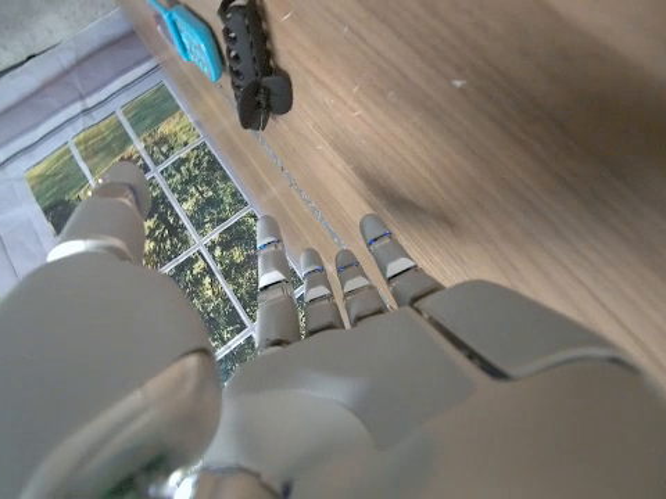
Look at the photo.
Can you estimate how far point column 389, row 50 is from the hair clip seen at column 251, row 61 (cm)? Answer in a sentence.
From the hair clip seen at column 251, row 61 to point column 389, row 50 it is 11.4 cm.
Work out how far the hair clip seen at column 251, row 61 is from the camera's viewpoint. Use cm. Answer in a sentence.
The picture puts the hair clip seen at column 251, row 61 at a depth of 21.6 cm.
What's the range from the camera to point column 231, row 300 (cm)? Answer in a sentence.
In camera coordinates, point column 231, row 300 has a depth of 57.8 cm.
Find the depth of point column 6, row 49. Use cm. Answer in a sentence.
The camera sees point column 6, row 49 at a depth of 69.2 cm.
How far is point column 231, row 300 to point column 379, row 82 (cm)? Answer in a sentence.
Between point column 231, row 300 and point column 379, row 82, the distance is 49.9 cm.
